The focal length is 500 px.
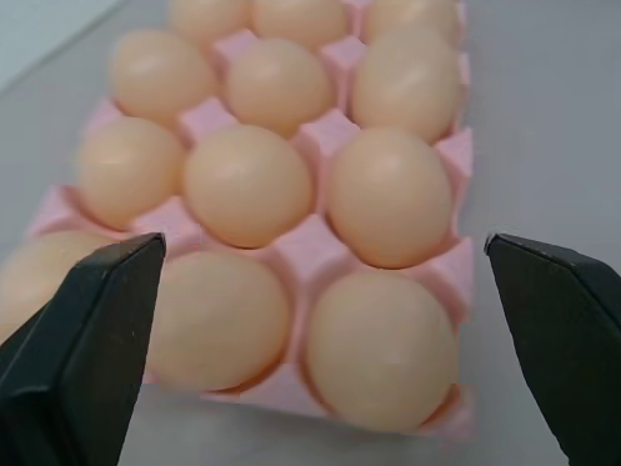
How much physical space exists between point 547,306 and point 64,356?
7.5cm

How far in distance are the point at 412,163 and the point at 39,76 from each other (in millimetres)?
205

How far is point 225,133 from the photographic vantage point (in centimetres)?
15.0

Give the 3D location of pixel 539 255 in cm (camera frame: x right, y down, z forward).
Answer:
(4.0, 0.4, 8.8)

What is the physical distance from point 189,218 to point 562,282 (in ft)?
0.329

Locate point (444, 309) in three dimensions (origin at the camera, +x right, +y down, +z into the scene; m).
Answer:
(0.037, 0.021, 0.140)

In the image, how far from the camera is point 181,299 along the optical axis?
0.120 m

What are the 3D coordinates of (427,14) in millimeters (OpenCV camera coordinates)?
(47, -88, 197)

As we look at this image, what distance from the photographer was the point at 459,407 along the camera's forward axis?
0.122 metres

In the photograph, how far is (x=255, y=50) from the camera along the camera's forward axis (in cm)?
17.0

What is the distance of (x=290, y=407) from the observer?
119 millimetres

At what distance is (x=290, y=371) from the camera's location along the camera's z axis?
12.2 cm

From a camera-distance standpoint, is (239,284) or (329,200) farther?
(329,200)

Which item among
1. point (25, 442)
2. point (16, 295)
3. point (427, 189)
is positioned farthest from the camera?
point (427, 189)

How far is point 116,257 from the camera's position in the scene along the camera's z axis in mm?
79

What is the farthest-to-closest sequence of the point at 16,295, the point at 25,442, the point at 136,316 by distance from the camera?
the point at 16,295, the point at 136,316, the point at 25,442

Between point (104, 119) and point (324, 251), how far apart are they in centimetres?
9.6

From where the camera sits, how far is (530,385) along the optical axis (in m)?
0.090

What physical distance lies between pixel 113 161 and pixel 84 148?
1.2 cm

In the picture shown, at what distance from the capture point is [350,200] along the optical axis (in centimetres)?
14.6

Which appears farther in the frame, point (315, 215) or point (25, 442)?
point (315, 215)

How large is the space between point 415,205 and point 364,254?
0.020m

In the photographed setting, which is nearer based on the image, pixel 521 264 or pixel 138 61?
pixel 521 264
